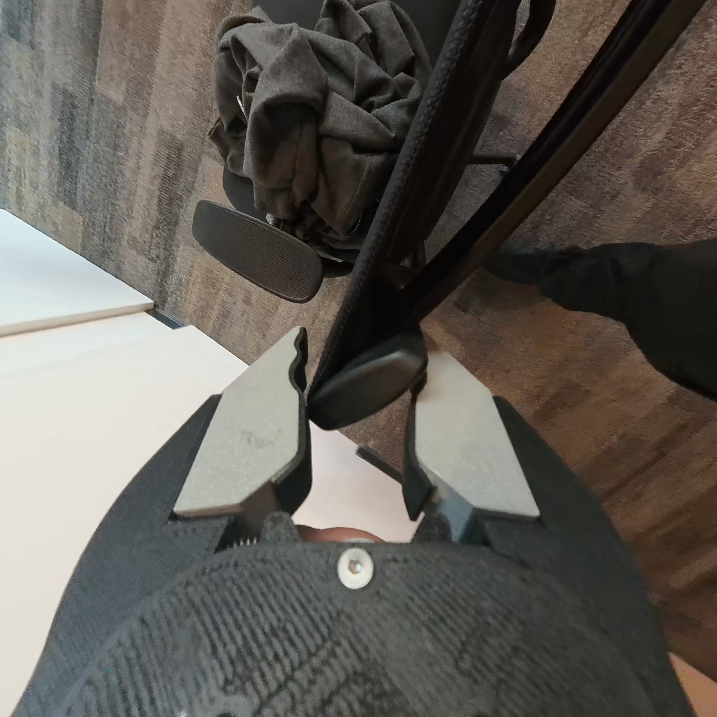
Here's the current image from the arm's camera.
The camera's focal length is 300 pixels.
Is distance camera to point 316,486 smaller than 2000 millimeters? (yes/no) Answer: Yes
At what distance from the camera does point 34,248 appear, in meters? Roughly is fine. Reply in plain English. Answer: From where the picture was taken, point 34,248 is about 1.30 meters away.
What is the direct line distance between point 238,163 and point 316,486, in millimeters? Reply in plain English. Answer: Straight-line distance, point 238,163 to point 316,486: 924 millimeters.
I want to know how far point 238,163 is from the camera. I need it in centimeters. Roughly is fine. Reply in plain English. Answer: Seen from the camera, point 238,163 lies at a depth of 54 centimeters.
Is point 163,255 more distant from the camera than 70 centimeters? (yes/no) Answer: Yes
